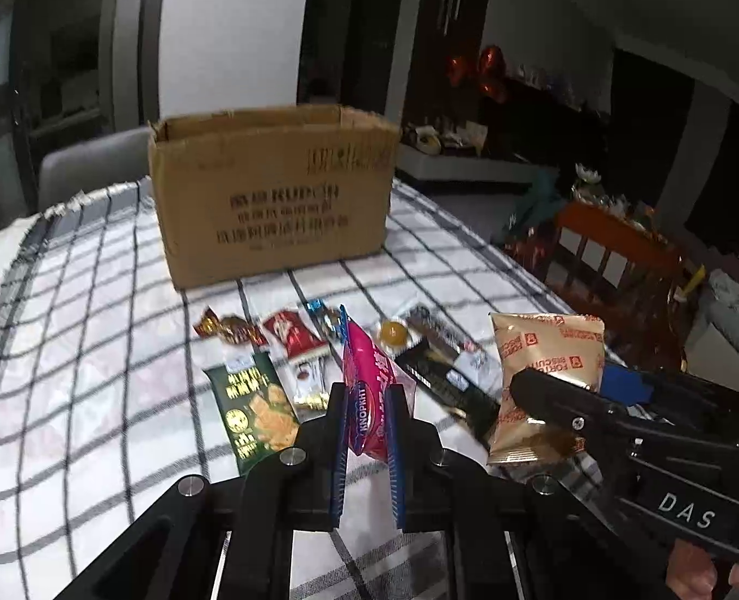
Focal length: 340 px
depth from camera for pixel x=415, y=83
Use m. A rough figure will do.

2.2 meters

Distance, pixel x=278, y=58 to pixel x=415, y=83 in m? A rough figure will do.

1.5 meters

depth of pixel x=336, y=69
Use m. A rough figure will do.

2.9 meters

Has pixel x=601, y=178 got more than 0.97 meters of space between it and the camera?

yes

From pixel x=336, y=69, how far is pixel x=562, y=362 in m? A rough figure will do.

3.8 meters

